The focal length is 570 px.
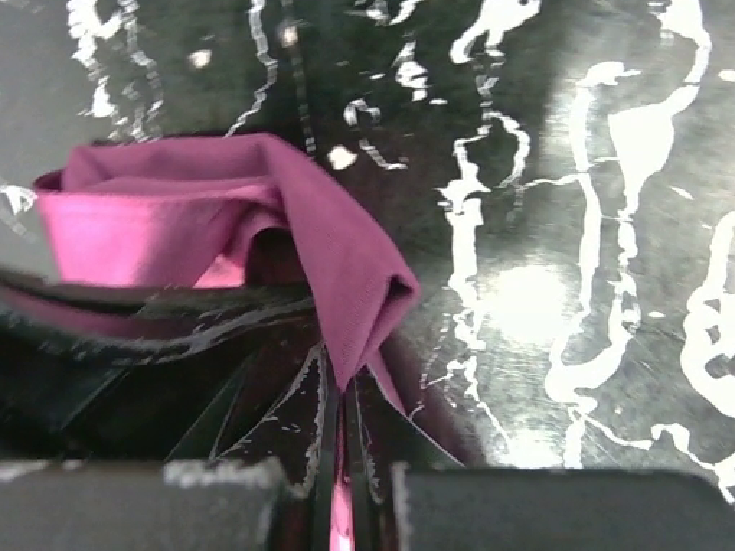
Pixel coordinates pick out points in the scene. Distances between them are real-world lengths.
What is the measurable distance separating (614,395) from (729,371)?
33mm

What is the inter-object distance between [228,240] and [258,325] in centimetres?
3.3

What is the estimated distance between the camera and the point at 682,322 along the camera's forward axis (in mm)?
167

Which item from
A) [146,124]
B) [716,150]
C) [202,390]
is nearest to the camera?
[202,390]

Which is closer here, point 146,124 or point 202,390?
point 202,390

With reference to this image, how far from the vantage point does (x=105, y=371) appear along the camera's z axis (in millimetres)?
96

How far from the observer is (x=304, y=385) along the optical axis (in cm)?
11.6

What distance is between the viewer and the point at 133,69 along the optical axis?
0.166m

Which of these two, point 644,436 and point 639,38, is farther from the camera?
point 644,436

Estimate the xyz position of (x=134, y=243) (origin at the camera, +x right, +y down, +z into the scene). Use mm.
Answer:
(-66, -9, 157)

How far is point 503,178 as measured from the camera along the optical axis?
0.159 meters

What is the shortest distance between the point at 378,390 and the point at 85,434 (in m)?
0.055

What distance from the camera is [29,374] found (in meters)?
0.082

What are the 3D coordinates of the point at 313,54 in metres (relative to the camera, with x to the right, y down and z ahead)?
(-0.015, -0.060, 0.155)

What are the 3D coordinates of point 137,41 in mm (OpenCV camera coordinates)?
(-66, -68, 162)

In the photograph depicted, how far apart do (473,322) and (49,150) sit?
0.148m

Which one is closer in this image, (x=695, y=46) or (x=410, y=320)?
(x=695, y=46)

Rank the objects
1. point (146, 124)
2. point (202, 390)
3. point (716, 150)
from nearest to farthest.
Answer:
point (202, 390) → point (716, 150) → point (146, 124)

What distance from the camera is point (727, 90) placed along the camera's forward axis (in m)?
0.141

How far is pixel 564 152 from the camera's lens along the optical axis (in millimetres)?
154

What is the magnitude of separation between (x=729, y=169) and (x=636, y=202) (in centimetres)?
2.3

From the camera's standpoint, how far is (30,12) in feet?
0.538

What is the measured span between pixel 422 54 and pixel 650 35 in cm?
5.5
